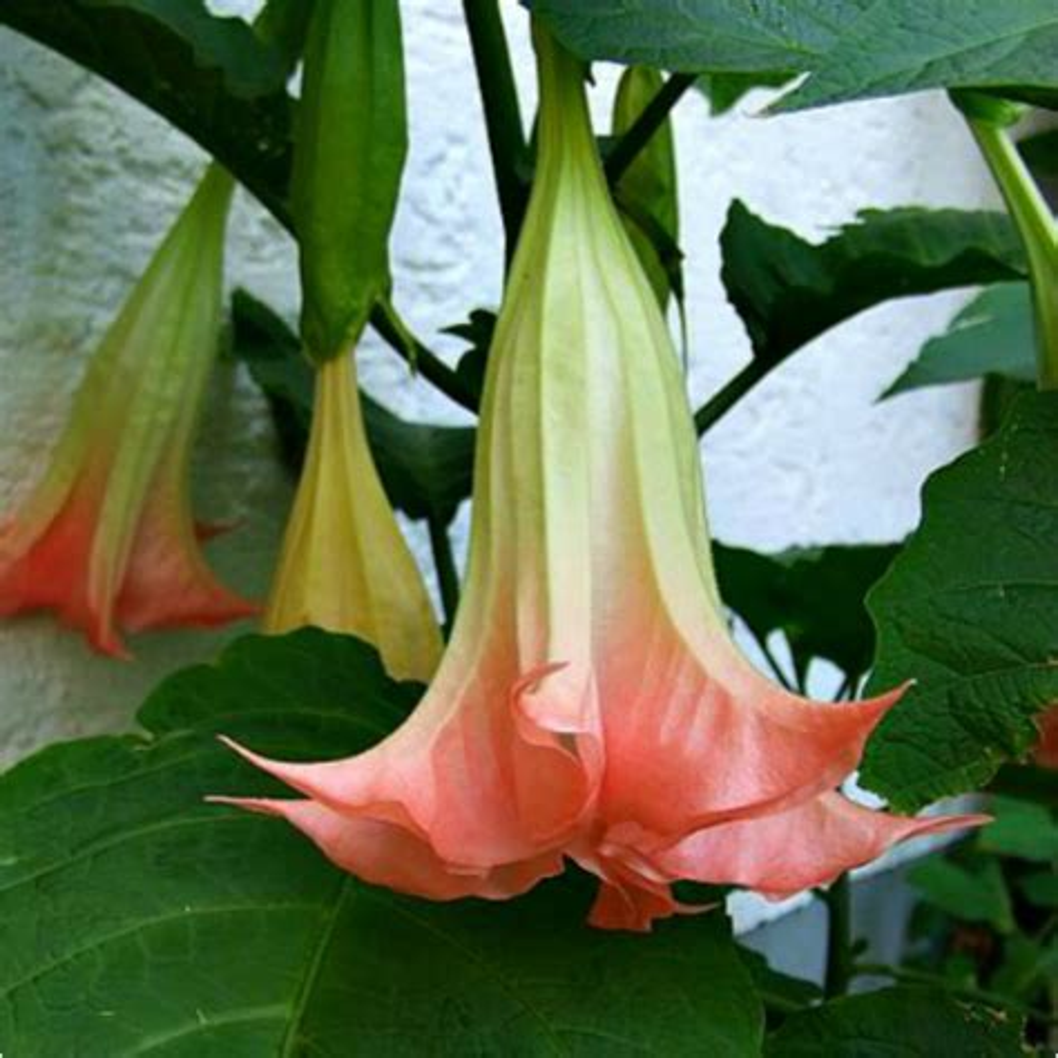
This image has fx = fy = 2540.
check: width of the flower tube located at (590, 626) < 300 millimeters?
yes
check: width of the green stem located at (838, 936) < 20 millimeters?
yes
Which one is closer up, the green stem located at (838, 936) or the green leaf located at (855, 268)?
That would be the green leaf.
